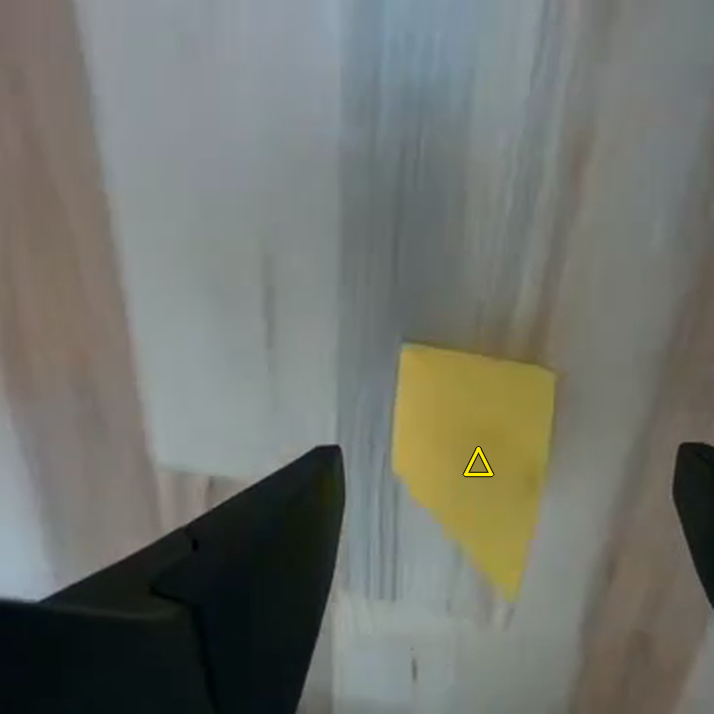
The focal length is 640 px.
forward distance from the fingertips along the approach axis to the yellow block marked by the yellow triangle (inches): 0.4
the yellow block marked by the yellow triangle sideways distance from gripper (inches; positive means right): -0.2
